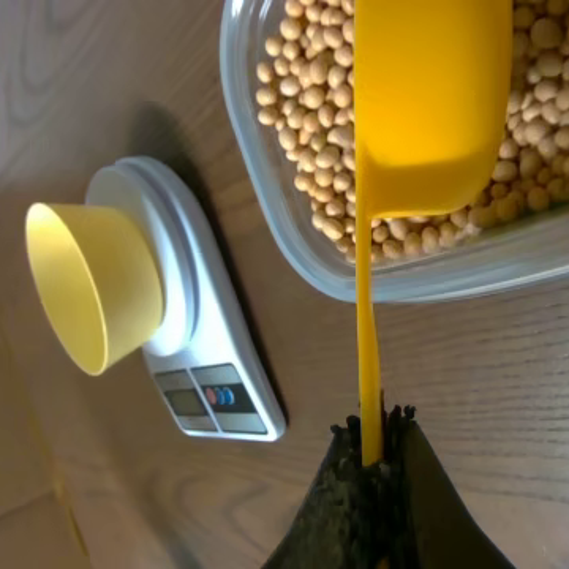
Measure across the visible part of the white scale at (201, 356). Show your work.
Actual size ≈ 21.3 cm
Edges: (126, 159), (233, 438)
Size in the image = √((233 - 126)² + (438 - 159)²) = 299 px
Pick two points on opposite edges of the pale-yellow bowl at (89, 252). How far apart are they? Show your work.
Actual size ≈ 9.8 cm
Edges: (68, 206), (126, 353)
Size in the image = √((126 - 68)² + (353 - 206)²) = 158 px
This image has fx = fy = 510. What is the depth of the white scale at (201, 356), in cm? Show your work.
Depth = focal length · actual size / size in the image = 510 · 21.3 / 299 = 36.3 cm
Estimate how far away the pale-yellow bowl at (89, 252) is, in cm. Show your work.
Depth = focal length · actual size / size in the image = 510 · 9.8 / 158 = 31.6 cm
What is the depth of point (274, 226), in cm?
18.1
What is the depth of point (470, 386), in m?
0.238
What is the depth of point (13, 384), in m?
0.951
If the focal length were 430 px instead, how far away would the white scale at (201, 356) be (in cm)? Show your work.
Depth = focal length · actual size / size in the image = 430 · 21.3 / 299 = 30.6 cm
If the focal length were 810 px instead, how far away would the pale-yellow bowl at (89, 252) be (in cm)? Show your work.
Depth = focal length · actual size / size in the image = 810 · 9.8 / 158 = 50.2 cm
